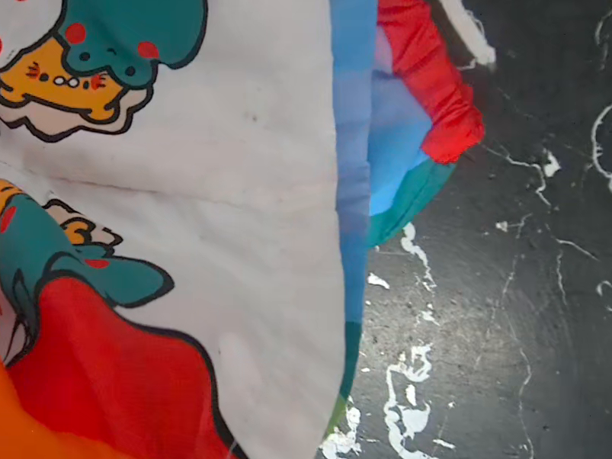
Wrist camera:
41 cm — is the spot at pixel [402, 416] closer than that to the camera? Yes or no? Yes
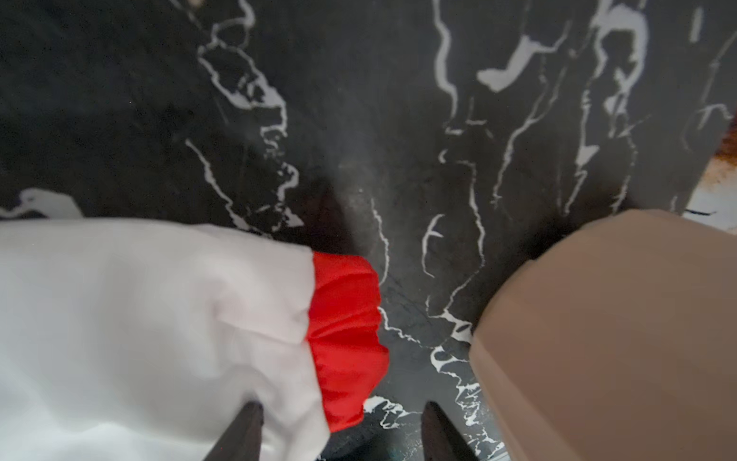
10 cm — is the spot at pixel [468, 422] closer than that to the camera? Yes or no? No
